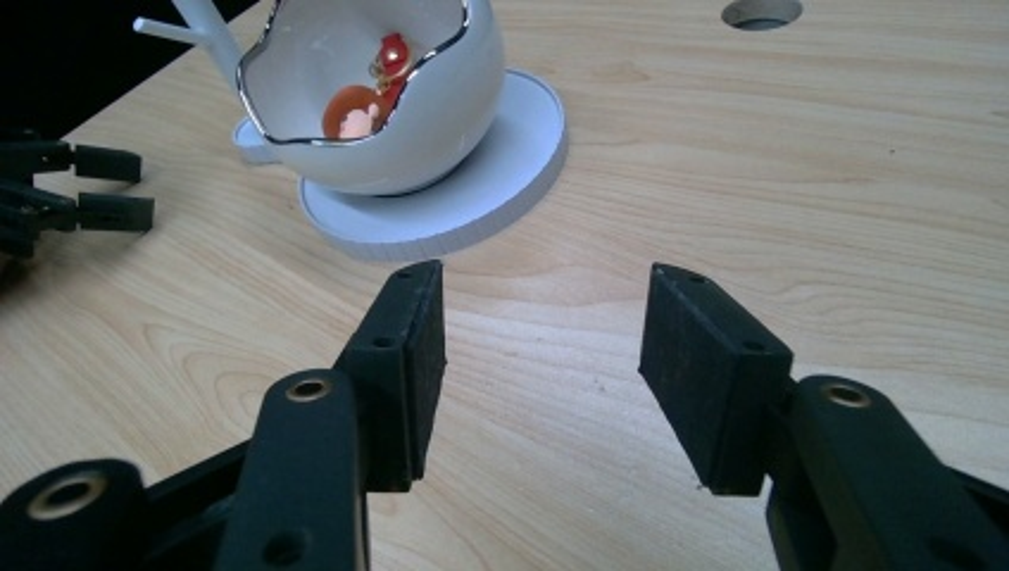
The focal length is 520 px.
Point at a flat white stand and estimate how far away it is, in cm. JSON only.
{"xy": [477, 189], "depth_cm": 27.8}
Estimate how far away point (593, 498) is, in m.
0.182
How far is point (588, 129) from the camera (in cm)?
31.0
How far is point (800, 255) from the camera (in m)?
0.223
